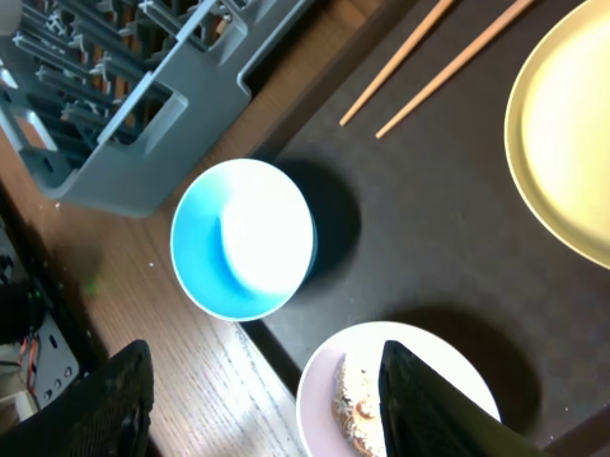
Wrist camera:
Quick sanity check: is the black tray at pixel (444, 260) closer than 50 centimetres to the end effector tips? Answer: yes
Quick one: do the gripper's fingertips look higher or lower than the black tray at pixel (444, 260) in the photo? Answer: lower
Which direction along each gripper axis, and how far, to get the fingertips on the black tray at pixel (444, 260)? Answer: right: 12.6 centimetres / down: 6.9 centimetres / forward: 18.0 centimetres
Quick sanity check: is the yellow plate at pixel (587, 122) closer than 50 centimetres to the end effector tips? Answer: yes
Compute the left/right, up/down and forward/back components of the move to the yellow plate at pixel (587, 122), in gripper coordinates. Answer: right: 20.2 centimetres / up: 2.5 centimetres / forward: 18.8 centimetres
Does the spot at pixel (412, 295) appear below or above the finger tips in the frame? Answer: above
